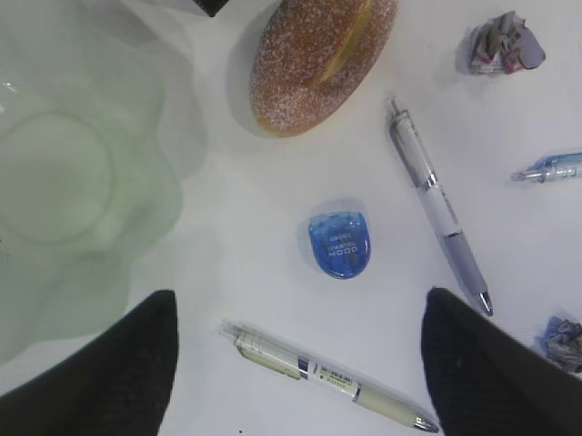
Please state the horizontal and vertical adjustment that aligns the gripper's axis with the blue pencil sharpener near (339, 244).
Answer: 1.0 inches to the right, 1.9 inches down
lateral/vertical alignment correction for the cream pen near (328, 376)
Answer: 0.8 inches to the right, 5.1 inches down
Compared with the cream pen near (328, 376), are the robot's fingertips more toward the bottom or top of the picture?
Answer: top
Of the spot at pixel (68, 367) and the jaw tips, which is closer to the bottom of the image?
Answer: the spot at pixel (68, 367)
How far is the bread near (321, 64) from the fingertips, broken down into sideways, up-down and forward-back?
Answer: 0.5 inches to the right, 2.2 inches up, 5.9 inches forward
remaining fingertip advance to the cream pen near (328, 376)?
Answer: 4.9 inches
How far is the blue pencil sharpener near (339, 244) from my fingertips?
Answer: 6.1 inches
